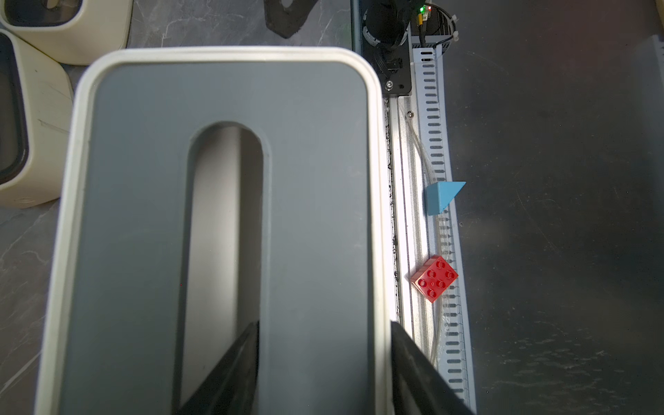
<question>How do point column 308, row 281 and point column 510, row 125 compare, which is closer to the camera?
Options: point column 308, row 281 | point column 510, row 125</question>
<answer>point column 308, row 281</answer>
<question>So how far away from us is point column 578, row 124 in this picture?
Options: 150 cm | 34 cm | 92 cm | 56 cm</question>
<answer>34 cm</answer>
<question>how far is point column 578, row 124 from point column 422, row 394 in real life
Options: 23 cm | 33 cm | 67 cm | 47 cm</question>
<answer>47 cm</answer>
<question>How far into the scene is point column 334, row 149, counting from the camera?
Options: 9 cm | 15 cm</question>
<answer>9 cm</answer>
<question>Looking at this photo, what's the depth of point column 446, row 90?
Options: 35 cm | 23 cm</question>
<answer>35 cm</answer>
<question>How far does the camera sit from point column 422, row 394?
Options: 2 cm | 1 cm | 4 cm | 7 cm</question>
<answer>7 cm</answer>
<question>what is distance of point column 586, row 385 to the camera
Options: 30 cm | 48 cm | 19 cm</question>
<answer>30 cm</answer>
